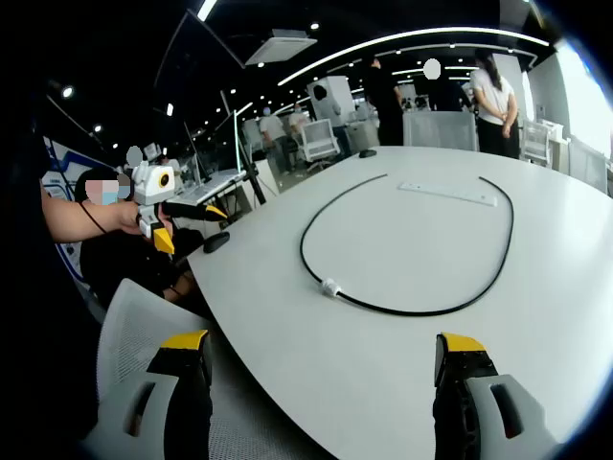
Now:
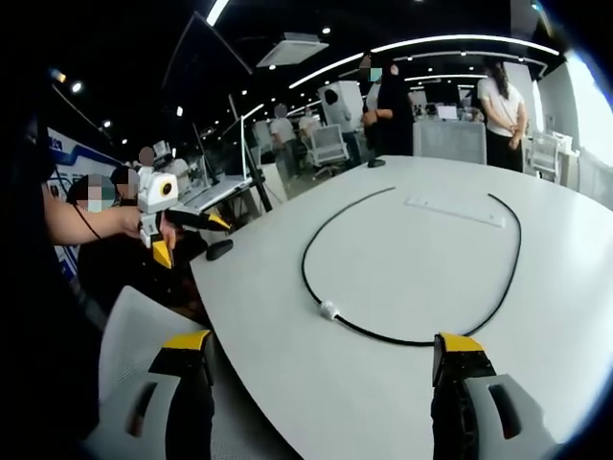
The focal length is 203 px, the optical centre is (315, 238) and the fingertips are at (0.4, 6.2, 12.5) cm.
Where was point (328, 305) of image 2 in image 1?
[329, 283]
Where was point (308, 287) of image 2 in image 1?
[308, 268]
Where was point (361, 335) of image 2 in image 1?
[363, 310]
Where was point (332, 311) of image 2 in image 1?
[334, 289]
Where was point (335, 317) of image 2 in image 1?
[337, 294]
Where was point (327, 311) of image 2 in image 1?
[328, 289]
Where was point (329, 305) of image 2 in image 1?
[330, 282]
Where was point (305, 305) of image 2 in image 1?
[305, 285]
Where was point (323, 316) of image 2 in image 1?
[325, 294]
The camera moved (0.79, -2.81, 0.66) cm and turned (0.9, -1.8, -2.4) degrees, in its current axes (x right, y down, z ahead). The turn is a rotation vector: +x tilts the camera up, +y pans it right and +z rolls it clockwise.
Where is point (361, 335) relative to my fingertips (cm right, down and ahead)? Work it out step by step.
Same point in image 1: (363, 310)
Lens distortion: too large to triangulate
Estimated depth: about 25.7 cm
Right of the camera: about 6.4 cm
Down from the camera: about 13.7 cm
From the fingertips = (right, down, depth) - fingertips = (6.4, 13.7, 25.7) - (0.4, 6.2, 12.5) = (6.0, 7.5, 13.2) cm
Would closing now pinch that exact spot? no
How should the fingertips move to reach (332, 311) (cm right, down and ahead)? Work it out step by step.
Same point in image 1: (334, 289)
Lens distortion: too large to triangulate
Estimated depth: about 29.4 cm
Right of the camera: about 2.6 cm
Down from the camera: about 11.2 cm
From the fingertips = (right, down, depth) - fingertips = (2.6, 11.2, 29.4) - (0.4, 6.2, 12.5) = (2.2, 5.0, 16.9) cm
Would closing now pinch that exact spot? no
